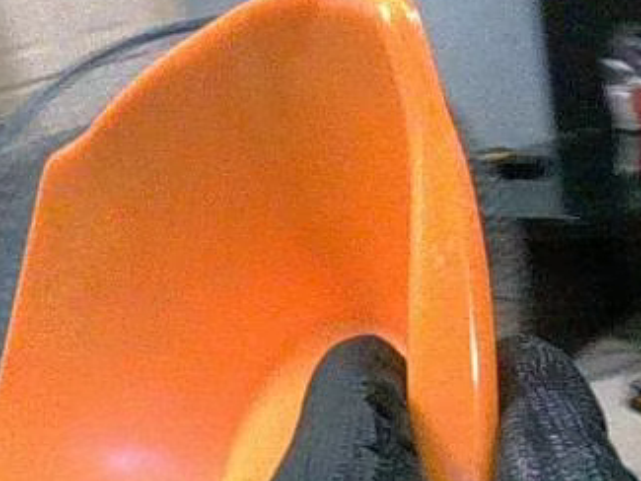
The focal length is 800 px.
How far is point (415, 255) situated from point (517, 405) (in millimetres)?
19

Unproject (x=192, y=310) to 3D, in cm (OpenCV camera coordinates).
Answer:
(-2.8, 1.6, 17.8)

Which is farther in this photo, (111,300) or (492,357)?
(111,300)

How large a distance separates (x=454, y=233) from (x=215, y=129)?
7.6cm

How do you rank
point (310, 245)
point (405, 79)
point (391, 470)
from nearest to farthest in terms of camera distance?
point (391, 470)
point (405, 79)
point (310, 245)

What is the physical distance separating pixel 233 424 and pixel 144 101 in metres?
0.075

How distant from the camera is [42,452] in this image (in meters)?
0.192

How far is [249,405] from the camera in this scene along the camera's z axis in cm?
18.0

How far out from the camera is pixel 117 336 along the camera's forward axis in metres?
0.188

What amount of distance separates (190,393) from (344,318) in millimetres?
52

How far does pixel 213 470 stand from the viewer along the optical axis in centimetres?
18.7

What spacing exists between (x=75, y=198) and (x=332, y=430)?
0.411 ft

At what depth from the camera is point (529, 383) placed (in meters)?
0.074

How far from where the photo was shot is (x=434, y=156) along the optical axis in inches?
3.39

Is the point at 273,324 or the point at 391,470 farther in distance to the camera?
the point at 273,324

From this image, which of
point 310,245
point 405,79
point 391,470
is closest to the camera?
point 391,470

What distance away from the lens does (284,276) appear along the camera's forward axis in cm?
16.0

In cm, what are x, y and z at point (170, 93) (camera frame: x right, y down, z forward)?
(-2.7, -2.6, 14.9)

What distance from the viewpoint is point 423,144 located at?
0.287 feet

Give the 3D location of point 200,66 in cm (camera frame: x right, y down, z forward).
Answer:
(-2.0, -2.9, 13.9)

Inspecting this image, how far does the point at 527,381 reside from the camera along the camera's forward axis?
0.074 meters

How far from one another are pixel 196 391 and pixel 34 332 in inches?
1.58
